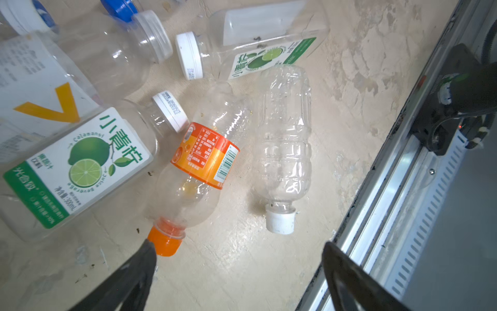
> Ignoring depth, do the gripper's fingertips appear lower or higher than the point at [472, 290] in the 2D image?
higher
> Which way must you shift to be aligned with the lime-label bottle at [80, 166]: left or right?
left
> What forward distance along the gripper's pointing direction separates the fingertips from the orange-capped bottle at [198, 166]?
64 millimeters
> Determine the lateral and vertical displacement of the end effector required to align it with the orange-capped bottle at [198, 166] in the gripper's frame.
left 36 millimeters / up 10 millimeters
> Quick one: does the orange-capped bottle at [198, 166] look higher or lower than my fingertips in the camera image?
higher
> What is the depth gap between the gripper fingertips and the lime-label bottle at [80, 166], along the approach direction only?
63 millimeters
